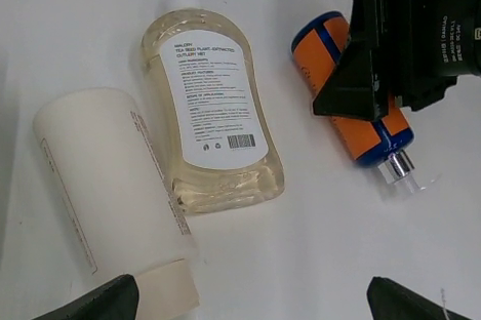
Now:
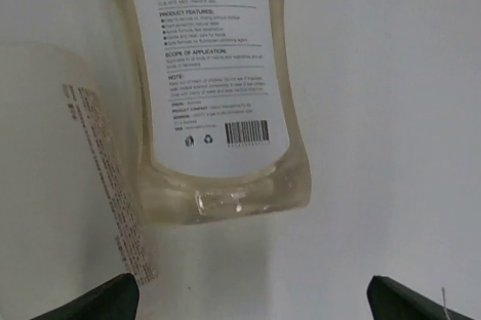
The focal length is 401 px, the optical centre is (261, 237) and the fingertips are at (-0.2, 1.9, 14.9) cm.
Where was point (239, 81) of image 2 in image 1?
[233, 111]
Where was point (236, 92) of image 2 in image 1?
[232, 118]
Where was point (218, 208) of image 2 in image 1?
[227, 191]
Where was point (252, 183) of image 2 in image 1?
[248, 173]
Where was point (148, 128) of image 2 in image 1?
[177, 141]
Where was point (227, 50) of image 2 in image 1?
[224, 93]
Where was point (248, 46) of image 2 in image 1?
[236, 91]
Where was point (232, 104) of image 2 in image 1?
[230, 124]
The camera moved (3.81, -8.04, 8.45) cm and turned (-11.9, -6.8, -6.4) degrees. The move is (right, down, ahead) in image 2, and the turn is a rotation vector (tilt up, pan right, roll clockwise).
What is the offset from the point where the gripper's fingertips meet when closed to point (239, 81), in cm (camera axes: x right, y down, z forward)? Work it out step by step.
Match in image 1: (233, 111)
Lens distortion: small
With the camera's turn undone = (233, 111) rotated by (11.9, 6.8, 6.4) degrees = (301, 12)
Parallax in y = 12 - 81 = -69 px
Pixels from centre = 12 - 237 = -225 px
Depth = (focal length * move down - pixels from centre * move ahead) / parallax = (401 * (-8.04) - (-225) * 8.45) / (-69) = (-3224.04 - (-1901.25)) / (-69) = -1322.79 / (-69) = 19.2 cm
Right of the camera = (x - centre x) * depth / focal length = (239 - 261) * 19.2 / 401 = -1.1 cm
Down from the camera = (y - centre y) * depth / focal length = (81 - 237) * 19.2 / 401 = -7.5 cm
From the fingertips = (right, down, depth) - fingertips = (-1.1, -7.5, 19.2) - (-0.2, 1.9, 14.9) = (-0.9, -9.4, 4.3) cm
Would the fingertips close on that exact spot? no
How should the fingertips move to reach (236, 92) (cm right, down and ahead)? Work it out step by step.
Match in image 1: (232, 118)
Lens distortion: small
With the camera's turn undone = (232, 118) rotated by (11.9, 6.8, 6.4) degrees = (299, 20)
Parallax in y = 20 - 92 = -72 px
Pixels from centre = 20 - 237 = -217 px
Depth = (focal length * move down - pixels from centre * move ahead) / parallax = (401 * (-8.04) - (-217) * 8.45) / (-72) = (-3224.04 - (-1833.65)) / (-72) = -1390.39 / (-72) = 19.3 cm
Right of the camera = (x - centre x) * depth / focal length = (236 - 261) * 19.3 / 401 = -1.2 cm
Down from the camera = (y - centre y) * depth / focal length = (92 - 237) * 19.3 / 401 = -7.0 cm
From the fingertips = (right, down, depth) - fingertips = (-1.2, -7.0, 19.3) - (-0.2, 1.9, 14.9) = (-1.0, -8.9, 4.4) cm
Would the fingertips close on that exact spot? no
